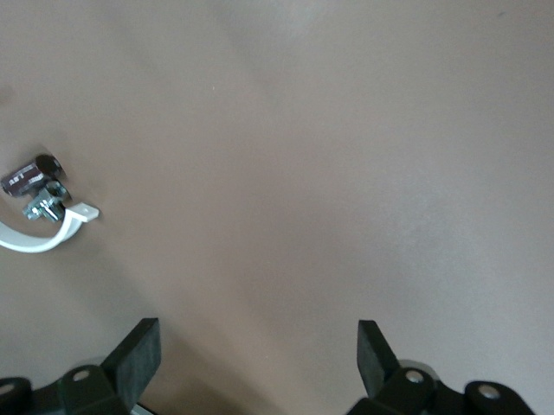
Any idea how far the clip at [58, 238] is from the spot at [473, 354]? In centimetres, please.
approx. 53.1 cm
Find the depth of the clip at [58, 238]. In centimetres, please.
approx. 40.1 cm
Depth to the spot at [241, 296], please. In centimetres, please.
approx. 42.7 cm
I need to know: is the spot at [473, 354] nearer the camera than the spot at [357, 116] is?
no
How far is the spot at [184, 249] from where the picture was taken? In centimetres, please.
approx. 41.1 cm
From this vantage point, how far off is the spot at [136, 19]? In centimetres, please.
approx. 31.8 cm
